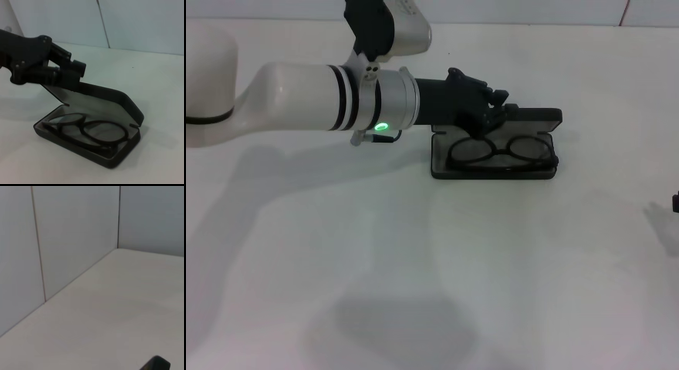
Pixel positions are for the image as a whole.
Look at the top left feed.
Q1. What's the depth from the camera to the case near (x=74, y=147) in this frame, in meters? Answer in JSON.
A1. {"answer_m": 0.372}

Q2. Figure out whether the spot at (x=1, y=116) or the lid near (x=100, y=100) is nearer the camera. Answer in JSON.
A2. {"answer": "lid near (x=100, y=100)"}

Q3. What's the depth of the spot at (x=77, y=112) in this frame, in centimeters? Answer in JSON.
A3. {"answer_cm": 43.0}

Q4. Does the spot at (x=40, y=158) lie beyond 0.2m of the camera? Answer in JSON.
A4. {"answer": true}

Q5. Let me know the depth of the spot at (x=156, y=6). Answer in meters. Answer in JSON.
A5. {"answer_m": 0.533}

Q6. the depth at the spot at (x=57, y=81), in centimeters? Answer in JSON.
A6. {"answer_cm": 31.8}

